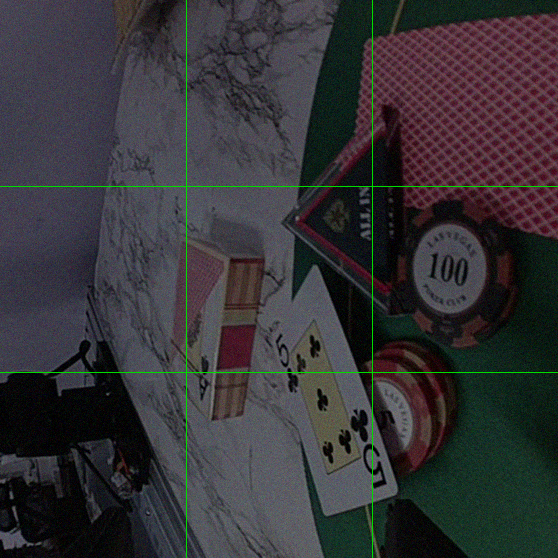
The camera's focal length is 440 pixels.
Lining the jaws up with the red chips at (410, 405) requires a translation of forty-seven millimetres right and four millimetres up.
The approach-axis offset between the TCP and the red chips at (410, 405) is forty millimetres.
